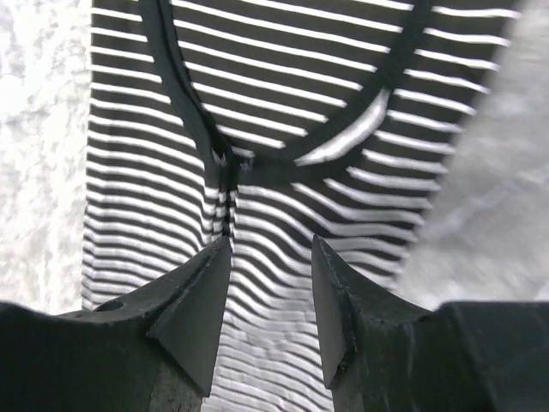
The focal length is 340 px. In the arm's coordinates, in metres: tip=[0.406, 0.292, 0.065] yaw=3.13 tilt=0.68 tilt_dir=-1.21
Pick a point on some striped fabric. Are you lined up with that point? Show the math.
Striped fabric: at (275, 66)
Going straight down, the gripper lands at: (296, 216)
Error right in the image ≈ -0.011 m
Error up in the image ≈ 0.081 m
Image right, in the arm's axes = (cos(yaw), sin(yaw)) = (cos(3.13), sin(3.13)) = (-1.000, 0.012)
Image up, in the arm's axes = (-sin(yaw), cos(yaw)) = (-0.012, -1.000)
Move = error right * image right + error up * image up = -0.011 * (-1.000, 0.012) + 0.081 * (-0.012, -1.000) = (0.010, -0.081) m
Goal = tip + move = (0.406, 0.292) + (0.010, -0.081) = (0.416, 0.211) m
Length of the move = sqrt(0.010^2 + (-0.081)^2) = 0.082 m
Lined up (within 0.02 m)? 0.082 >= 0.02, so no
